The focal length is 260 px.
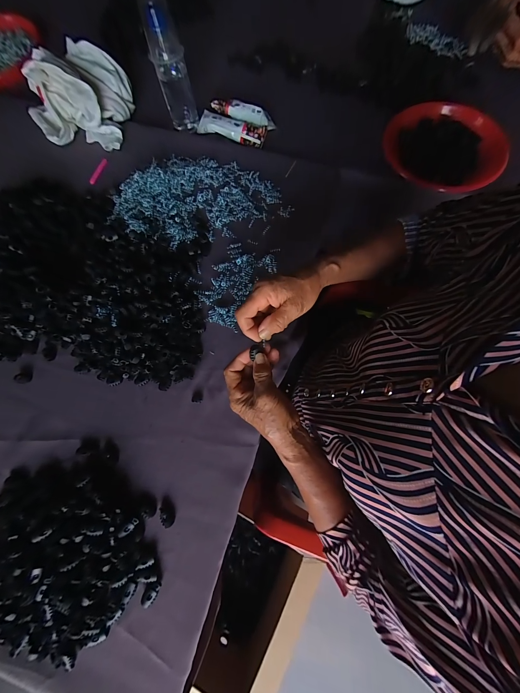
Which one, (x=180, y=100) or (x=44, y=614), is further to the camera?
(x=180, y=100)

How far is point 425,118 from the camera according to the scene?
0.533 meters

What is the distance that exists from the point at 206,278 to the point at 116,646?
522 millimetres

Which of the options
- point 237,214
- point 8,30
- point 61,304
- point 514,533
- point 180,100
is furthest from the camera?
point 8,30

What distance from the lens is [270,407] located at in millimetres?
287

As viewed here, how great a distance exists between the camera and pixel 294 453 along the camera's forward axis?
29.3cm

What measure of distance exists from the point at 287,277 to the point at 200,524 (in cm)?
35.3

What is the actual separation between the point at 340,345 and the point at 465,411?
0.231 meters

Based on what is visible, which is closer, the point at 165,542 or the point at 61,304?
the point at 165,542

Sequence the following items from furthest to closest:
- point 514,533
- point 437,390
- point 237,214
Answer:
point 237,214, point 437,390, point 514,533

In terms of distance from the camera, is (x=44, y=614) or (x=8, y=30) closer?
(x=44, y=614)

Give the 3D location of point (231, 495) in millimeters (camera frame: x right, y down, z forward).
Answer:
(-40, 211, 361)

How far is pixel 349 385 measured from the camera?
0.293 meters

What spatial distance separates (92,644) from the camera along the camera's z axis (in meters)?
0.316

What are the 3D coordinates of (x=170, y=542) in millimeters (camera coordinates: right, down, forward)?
(-123, 269, 350)

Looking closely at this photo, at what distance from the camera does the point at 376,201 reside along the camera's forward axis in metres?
0.574

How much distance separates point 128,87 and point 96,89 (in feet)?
0.250

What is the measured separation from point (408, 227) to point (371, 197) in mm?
284

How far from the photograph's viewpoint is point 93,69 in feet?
1.718

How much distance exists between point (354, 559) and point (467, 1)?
130.0 cm

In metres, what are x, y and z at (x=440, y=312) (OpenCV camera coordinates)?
(0.157, -0.030, 0.221)

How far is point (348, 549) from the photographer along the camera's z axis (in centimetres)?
27.8

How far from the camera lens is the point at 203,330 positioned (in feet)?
1.395
